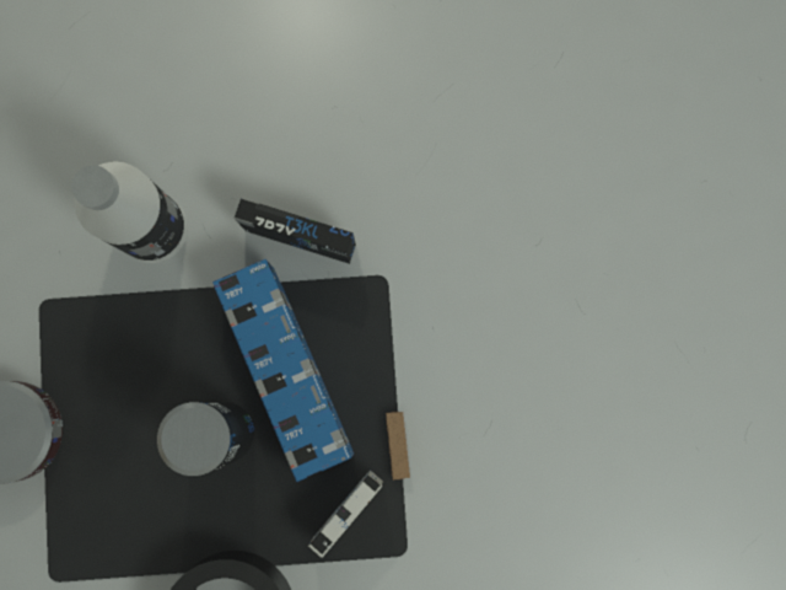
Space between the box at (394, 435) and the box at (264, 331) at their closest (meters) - 0.031 meters
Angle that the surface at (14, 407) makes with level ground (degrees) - 0 deg
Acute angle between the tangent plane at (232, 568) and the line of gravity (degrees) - 90 deg
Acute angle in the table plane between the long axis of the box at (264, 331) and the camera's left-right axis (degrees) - 66 deg
